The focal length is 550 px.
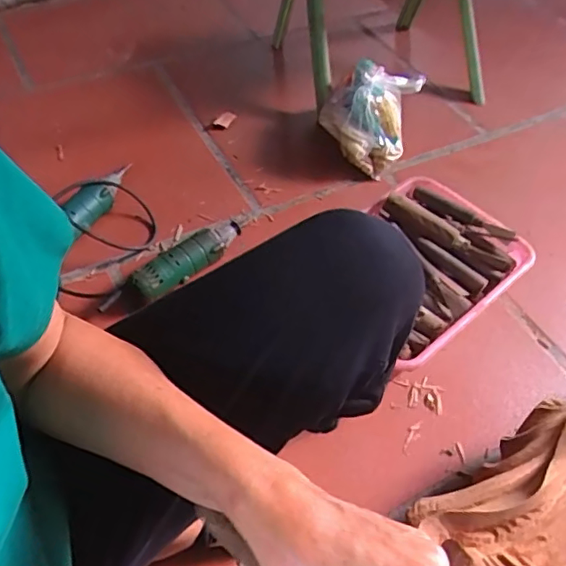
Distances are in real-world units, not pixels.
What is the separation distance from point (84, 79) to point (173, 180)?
1.131 feet

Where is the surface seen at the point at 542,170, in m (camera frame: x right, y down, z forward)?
(0.473, -0.205, 1.010)

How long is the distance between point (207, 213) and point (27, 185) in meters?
0.617

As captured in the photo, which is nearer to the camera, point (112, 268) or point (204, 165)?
point (112, 268)

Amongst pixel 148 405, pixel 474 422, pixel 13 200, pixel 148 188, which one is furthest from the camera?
pixel 148 188

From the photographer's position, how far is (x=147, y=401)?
1.074ft

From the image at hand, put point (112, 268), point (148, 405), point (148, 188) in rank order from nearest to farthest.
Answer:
point (148, 405), point (112, 268), point (148, 188)

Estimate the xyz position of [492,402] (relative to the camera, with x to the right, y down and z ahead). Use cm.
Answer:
(28.6, 16.2, 75.5)

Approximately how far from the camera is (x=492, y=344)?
0.817 meters

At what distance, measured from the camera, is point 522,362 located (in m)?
0.803

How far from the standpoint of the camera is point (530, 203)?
37.44 inches

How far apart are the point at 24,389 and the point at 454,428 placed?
0.550 metres

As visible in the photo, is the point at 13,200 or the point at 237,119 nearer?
the point at 13,200

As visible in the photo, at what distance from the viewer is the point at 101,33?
1174 millimetres

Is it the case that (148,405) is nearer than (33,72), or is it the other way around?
(148,405)

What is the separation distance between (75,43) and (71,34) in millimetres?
26

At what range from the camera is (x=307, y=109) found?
1.127 meters

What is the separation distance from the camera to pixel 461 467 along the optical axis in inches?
27.31

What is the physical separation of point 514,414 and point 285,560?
0.590 metres

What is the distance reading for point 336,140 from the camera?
100.6 centimetres

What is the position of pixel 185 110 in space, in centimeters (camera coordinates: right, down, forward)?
(-18.8, -33.4, 107.1)

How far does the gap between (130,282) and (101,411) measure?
18.07 inches

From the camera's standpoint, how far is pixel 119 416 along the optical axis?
328 mm
